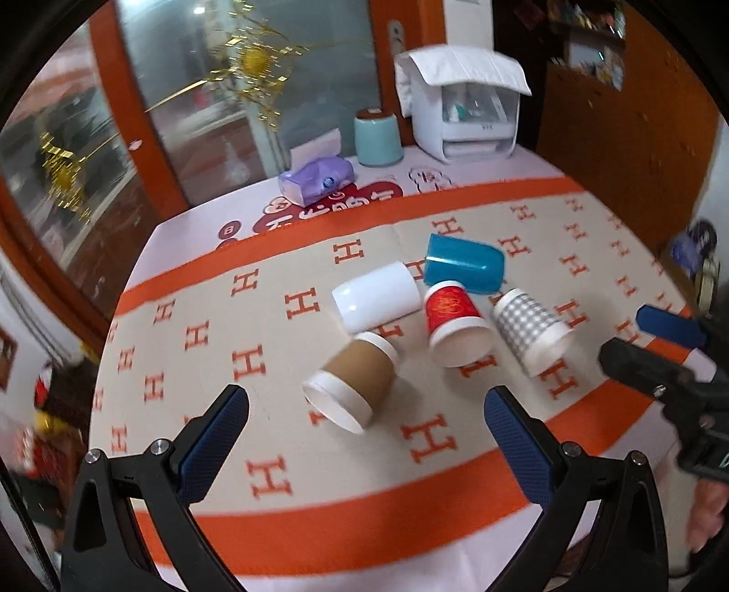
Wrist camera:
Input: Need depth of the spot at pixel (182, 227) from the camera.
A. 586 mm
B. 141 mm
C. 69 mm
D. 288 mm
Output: A. 586 mm
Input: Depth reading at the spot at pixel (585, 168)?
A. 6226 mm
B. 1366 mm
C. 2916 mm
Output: B. 1366 mm
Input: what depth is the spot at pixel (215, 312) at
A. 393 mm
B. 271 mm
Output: A. 393 mm
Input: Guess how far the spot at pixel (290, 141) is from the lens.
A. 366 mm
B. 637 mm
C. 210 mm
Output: B. 637 mm
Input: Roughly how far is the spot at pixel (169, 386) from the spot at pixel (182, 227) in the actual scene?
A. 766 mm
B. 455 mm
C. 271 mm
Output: B. 455 mm
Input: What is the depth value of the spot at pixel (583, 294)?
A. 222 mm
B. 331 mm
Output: B. 331 mm
